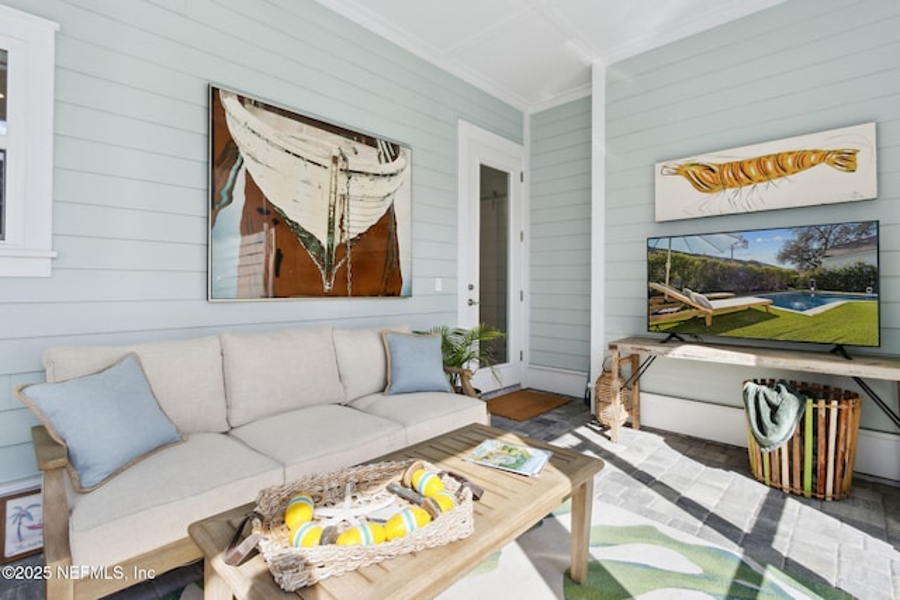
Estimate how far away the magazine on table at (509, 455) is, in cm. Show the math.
Opposite edges: (473, 448), (545, 465)
Actual span ≈ 29.6 cm
Span in pixels = √((545 − 473)² + (465 − 448)²) = 74 px
Focal length ≈ 450 px
Depth = focal length × actual span ÷ span in pixels = 450 × 29.6 ÷ 74 = 180.0 cm
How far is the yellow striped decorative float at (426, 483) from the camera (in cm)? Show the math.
Opposite edges: (411, 483), (444, 483)
Actual span ≈ 10.5 cm
Span in pixels = 444 − 411 = 33 px
Depth = focal length × actual span ÷ span in pixels = 450 × 10.5 ÷ 33 = 143.2 cm
